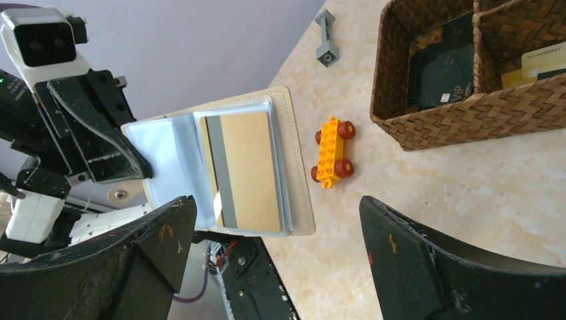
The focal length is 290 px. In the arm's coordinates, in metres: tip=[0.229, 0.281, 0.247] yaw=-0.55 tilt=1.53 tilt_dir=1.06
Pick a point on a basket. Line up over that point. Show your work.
Basket: at (519, 26)
Where the gripper would land: (447, 283)
Offset right in the image: about 0.159 m
Offset up in the image: about 0.198 m
Image right, in the arm's axes = (cos(yaw), sin(yaw)) = (cos(-0.55), sin(-0.55)) = (0.853, -0.523)
Image up, in the arm's axes = (-sin(yaw), cos(yaw)) = (0.523, 0.853)
Move = offset right * image right + offset up * image up = 0.159 * (0.853, -0.523) + 0.198 * (0.523, 0.853) = (0.239, 0.086) m
New position = tip + move = (0.229, 0.281) + (0.239, 0.086) = (0.468, 0.367) m
Distance to move = sqrt(0.239^2 + 0.086^2) = 0.254 m
Already lined up (within 0.02 m)? 0.254 >= 0.02, so no
